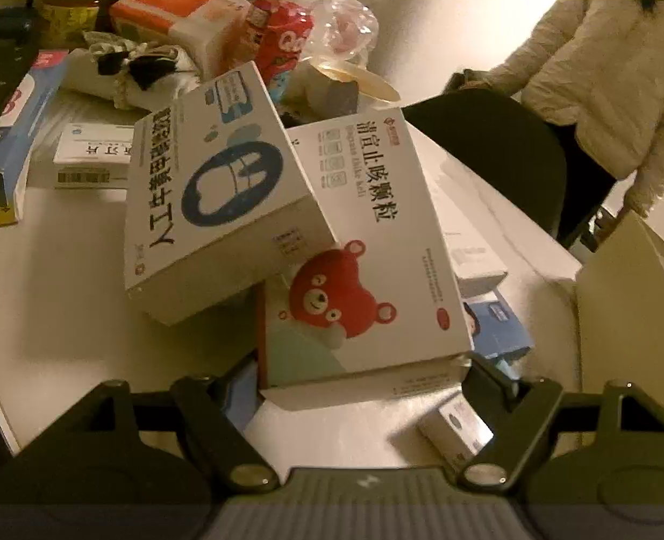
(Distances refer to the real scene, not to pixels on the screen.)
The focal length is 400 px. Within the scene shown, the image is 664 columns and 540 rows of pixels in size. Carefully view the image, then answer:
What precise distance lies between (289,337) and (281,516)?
0.083 meters

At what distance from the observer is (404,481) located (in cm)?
6.1

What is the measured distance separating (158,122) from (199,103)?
25 millimetres

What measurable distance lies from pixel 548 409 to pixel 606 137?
88.0cm

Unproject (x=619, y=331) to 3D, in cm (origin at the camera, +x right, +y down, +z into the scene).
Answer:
(23.6, 5.3, 26.6)

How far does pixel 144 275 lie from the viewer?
0.449 feet

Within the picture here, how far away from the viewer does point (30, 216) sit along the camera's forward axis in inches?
7.50

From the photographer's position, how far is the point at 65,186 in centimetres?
21.5

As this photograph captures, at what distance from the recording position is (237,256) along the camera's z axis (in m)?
0.140

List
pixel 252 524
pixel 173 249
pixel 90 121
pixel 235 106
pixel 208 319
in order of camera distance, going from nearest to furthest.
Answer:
pixel 252 524, pixel 173 249, pixel 235 106, pixel 208 319, pixel 90 121

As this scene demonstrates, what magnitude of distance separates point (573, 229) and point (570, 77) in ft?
1.234

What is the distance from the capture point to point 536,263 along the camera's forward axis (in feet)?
1.363

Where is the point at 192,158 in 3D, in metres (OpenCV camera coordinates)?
(-0.061, -0.047, 0.161)

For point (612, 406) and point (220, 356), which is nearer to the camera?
point (612, 406)

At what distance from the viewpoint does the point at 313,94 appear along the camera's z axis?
393 millimetres

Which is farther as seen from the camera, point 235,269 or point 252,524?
point 235,269

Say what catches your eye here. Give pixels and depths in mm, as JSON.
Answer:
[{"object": "bear box", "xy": [366, 276], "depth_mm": 140}]

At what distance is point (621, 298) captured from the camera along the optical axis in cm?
29.2
